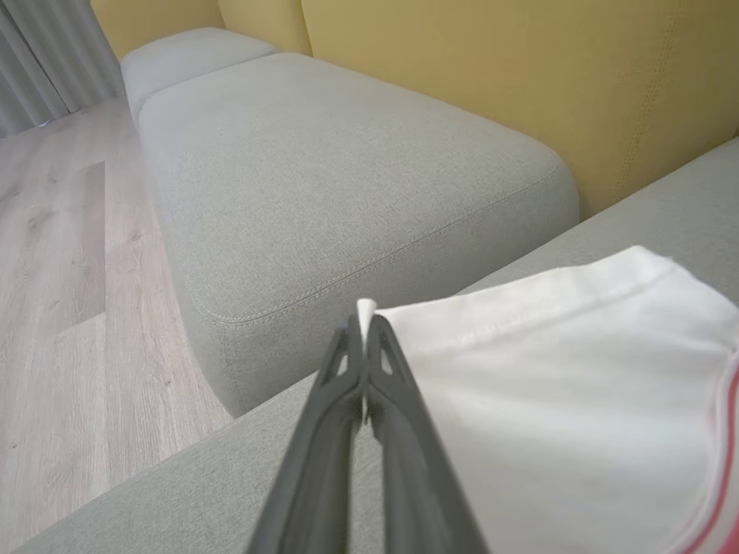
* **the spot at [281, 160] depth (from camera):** 57 cm
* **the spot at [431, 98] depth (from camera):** 73 cm
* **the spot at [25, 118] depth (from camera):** 257 cm
